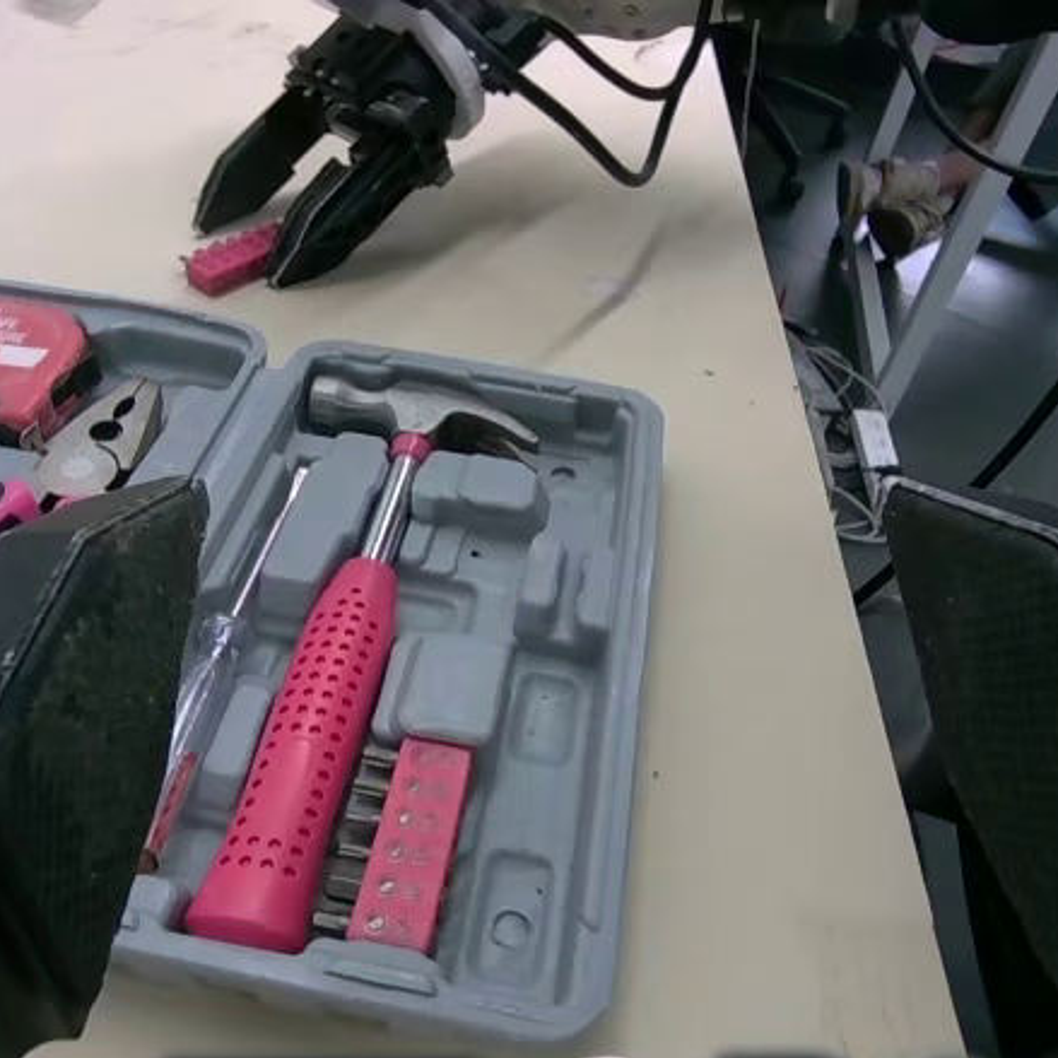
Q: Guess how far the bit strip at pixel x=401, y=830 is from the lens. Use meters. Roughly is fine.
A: 0.19 meters
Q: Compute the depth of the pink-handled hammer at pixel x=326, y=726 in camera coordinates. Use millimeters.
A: 204 millimeters
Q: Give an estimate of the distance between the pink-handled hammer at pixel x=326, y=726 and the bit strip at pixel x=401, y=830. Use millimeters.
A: 29 millimeters
